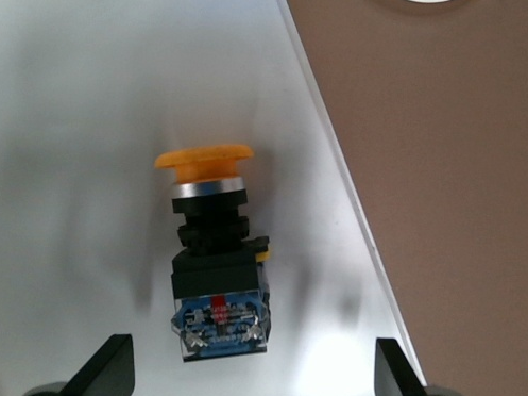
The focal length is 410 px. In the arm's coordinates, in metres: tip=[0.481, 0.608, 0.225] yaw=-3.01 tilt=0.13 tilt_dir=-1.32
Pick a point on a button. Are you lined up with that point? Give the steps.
Button: at (214, 260)
Spot straight below the gripper: (258, 347)
Offset right in the image ≈ -0.015 m
Offset up in the image ≈ 0.036 m
Image right, in the arm's axes = (cos(yaw), sin(yaw)) = (cos(-3.01), sin(-3.01)) = (-0.991, -0.131)
Image up, in the arm's axes = (-sin(yaw), cos(yaw)) = (0.131, -0.991)
Move = offset right × image right + offset up × image up = -0.015 × (-0.991, -0.131) + 0.036 × (0.131, -0.991) = (0.020, -0.034) m
Goal = tip + move = (0.481, 0.608) + (0.020, -0.034) = (0.501, 0.574) m
Distance to move = √(0.020² + (-0.034)²) = 0.039 m
Lined up (within 0.02 m)? 0.039 ≥ 0.02, so no
